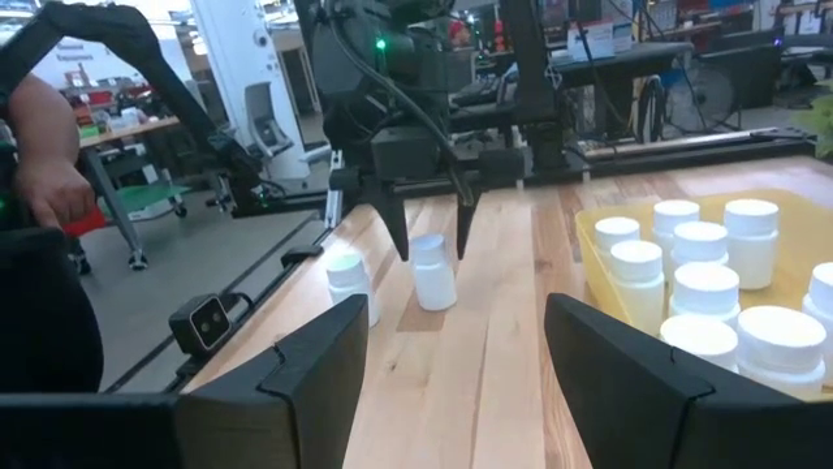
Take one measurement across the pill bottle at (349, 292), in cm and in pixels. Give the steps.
True span ≈ 4.0 cm
Opposite edges: (331, 297), (371, 286)
Span in pixels = √((371 − 331)² + (297 − 286)²) = 41 px
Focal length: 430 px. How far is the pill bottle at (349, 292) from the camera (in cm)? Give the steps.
Distance from the camera = focal length × true span / span in pixels = 430 × 4.0 / 41 = 42.0 cm
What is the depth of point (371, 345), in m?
0.394
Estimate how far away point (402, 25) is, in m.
0.342
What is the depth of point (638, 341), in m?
0.077
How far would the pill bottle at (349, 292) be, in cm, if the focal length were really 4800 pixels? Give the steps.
Distance from the camera = focal length × true span / span in pixels = 4800 × 4.0 / 41 = 468.3 cm
